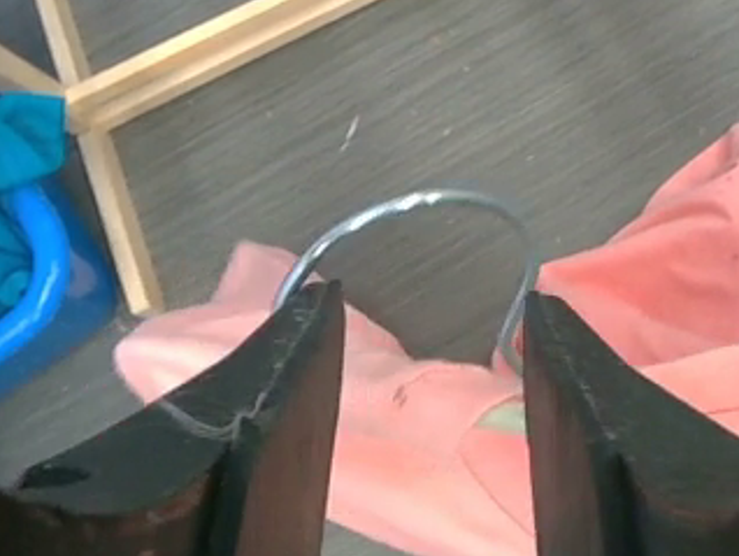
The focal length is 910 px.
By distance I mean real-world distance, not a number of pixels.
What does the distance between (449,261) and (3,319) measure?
24.2 centimetres

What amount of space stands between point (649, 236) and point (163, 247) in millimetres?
300

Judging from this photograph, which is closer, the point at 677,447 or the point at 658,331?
the point at 677,447

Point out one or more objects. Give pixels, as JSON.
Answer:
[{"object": "wire hook", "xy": [396, 205]}]

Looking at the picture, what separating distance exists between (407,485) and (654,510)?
18.8 centimetres

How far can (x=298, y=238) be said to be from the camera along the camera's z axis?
0.569 meters

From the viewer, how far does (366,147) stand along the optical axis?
567 millimetres

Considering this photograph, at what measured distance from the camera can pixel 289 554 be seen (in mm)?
105

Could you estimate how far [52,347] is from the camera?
1.840 feet

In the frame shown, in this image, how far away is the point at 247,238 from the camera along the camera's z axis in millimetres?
576

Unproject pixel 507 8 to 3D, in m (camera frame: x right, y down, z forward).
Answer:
(0.087, -0.170, 0.559)

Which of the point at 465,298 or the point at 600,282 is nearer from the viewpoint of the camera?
the point at 600,282

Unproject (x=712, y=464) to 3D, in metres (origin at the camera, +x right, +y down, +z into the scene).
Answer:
(0.029, 0.016, 0.077)

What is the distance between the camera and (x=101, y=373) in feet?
1.922

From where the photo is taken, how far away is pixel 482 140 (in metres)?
0.550

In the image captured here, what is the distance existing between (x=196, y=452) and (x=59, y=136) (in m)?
0.435

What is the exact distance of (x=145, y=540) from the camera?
5.6 cm

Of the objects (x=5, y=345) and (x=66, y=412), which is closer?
(x=5, y=345)
